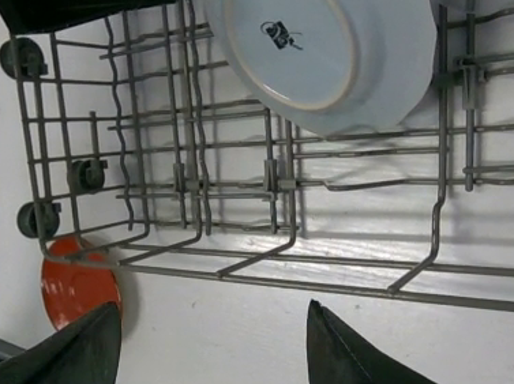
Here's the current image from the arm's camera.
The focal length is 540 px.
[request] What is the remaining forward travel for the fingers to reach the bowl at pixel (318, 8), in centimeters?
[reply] 17.4 cm
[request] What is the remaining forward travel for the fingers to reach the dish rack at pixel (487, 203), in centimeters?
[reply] 13.4 cm
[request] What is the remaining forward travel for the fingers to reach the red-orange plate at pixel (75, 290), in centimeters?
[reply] 22.7 cm
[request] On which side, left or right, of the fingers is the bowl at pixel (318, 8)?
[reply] Right
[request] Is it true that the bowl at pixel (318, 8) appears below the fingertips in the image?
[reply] No
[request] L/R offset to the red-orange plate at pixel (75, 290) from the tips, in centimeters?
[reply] 15.0 cm to the left
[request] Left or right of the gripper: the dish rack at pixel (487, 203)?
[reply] Right
